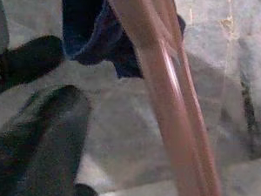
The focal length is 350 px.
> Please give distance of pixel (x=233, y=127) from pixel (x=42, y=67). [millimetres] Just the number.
405
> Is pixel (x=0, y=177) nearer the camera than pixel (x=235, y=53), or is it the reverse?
pixel (x=0, y=177)
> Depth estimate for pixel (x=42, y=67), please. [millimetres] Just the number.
714
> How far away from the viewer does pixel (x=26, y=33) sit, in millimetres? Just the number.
740
